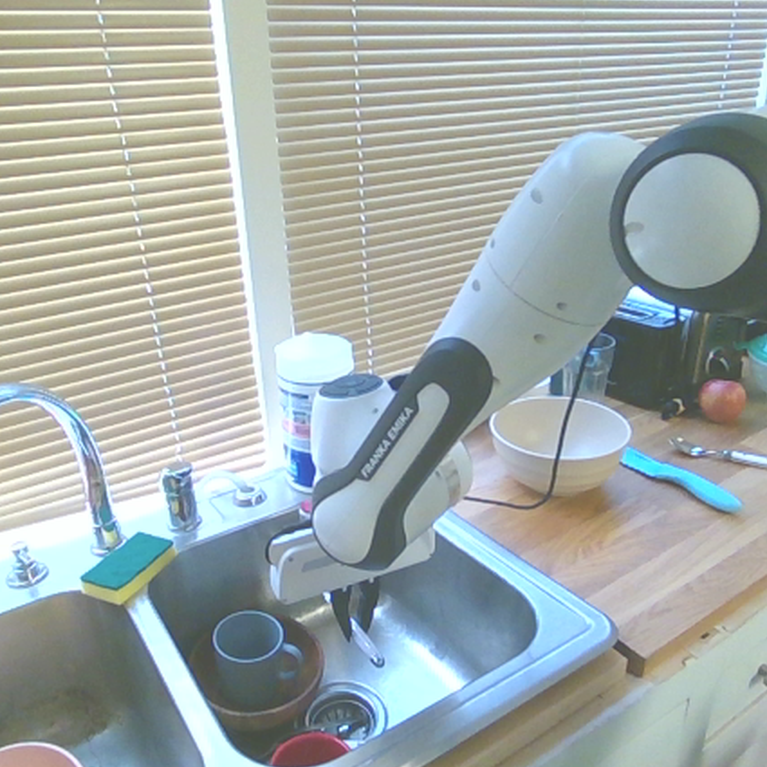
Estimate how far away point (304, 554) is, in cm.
77.8
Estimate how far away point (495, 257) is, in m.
0.517
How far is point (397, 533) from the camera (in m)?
0.616
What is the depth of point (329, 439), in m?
0.722
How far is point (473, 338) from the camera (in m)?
0.531
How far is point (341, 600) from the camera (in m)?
0.838
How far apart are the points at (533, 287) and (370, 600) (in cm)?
49.6
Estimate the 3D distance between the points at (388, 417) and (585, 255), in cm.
19.5
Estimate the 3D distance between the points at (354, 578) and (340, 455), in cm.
18.2
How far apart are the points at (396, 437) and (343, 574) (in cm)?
30.1
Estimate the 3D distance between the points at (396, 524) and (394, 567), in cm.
25.4
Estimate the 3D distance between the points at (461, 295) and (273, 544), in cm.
36.9
